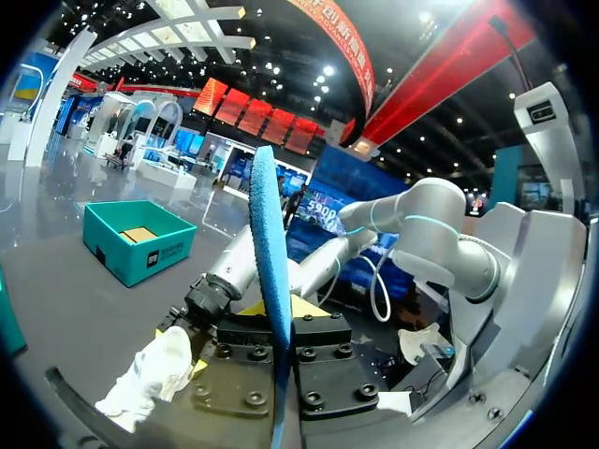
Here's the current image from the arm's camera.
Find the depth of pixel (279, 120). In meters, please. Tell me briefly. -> The image puts pixel (279, 120) at a depth of 6.63 meters.
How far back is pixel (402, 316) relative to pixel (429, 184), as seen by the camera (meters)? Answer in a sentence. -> The distance from the camera to pixel (402, 316) exceeds that to pixel (429, 184) by 2.51 meters.
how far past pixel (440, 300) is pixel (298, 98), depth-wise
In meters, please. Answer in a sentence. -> Compared with pixel (440, 300), pixel (298, 98) is farther from the lens by 2.34 meters.
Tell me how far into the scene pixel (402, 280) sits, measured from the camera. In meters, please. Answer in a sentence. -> From where the picture was taken, pixel (402, 280) is about 2.70 meters away.
